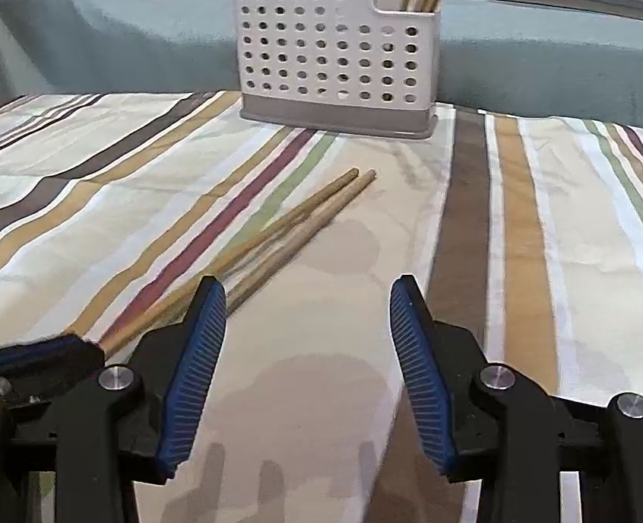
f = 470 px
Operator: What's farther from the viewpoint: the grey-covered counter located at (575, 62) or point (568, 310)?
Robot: grey-covered counter located at (575, 62)
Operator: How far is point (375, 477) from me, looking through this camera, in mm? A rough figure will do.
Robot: 148
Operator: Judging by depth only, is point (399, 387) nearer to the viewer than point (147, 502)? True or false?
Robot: false
